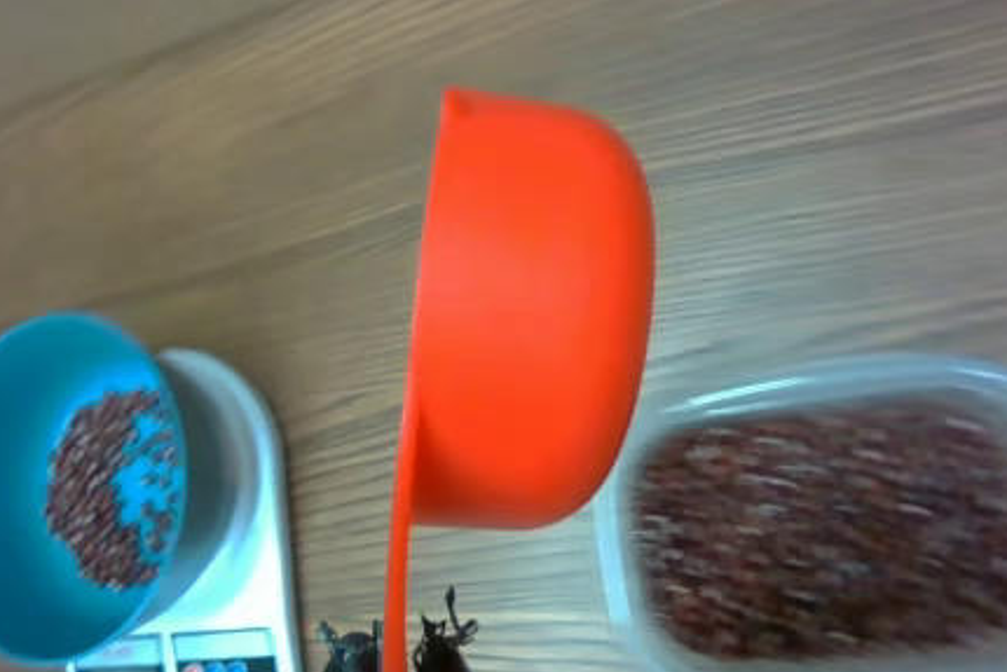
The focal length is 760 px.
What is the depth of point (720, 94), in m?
0.37
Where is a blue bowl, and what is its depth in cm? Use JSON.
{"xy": [64, 357], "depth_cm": 40.1}
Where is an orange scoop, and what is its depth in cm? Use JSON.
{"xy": [539, 237], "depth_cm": 9.0}
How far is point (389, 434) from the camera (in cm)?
41.0
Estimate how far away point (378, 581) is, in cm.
40.1
